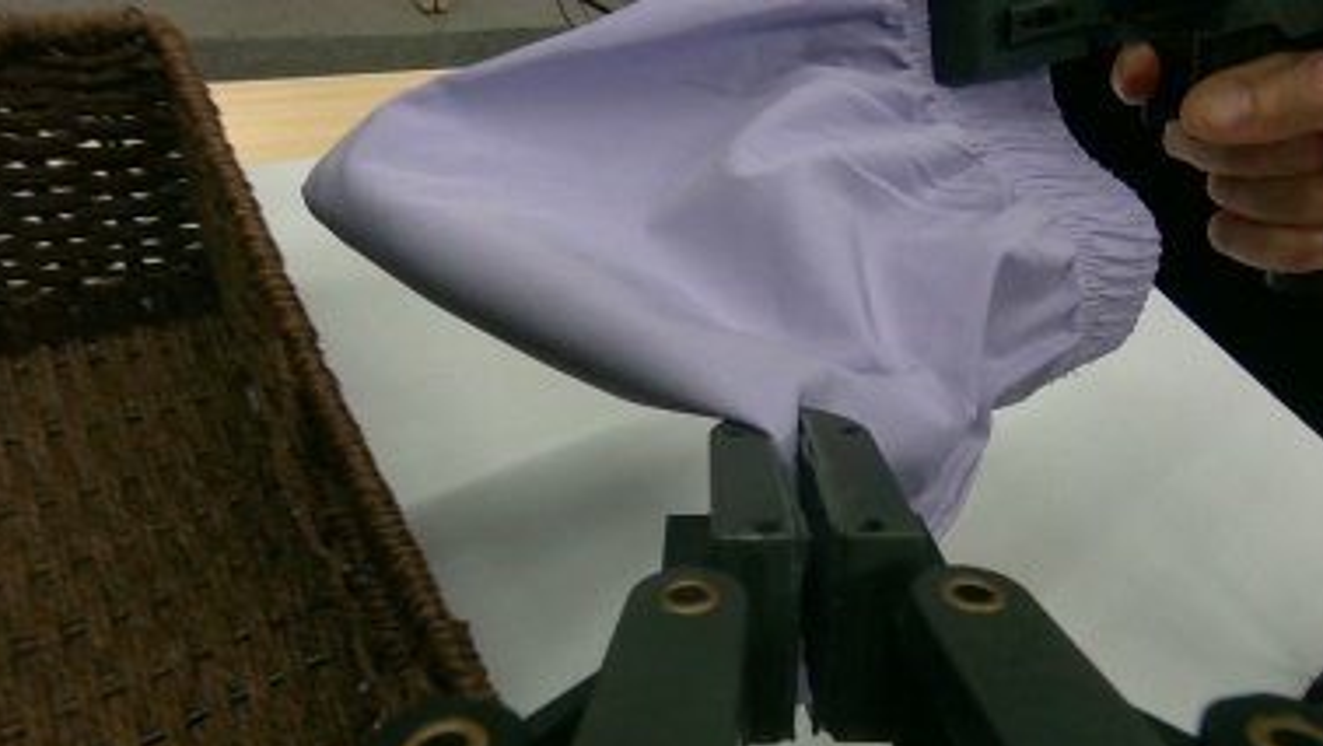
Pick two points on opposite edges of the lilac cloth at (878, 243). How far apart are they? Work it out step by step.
Physical size ≈ 16.0 cm
Edge pixels: (469, 70), (1114, 343)
Apparent size = √((1114 − 469)² + (343 − 70)²) = 700 px
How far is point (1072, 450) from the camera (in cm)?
45.9
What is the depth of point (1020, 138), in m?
0.201
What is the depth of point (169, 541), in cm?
26.6
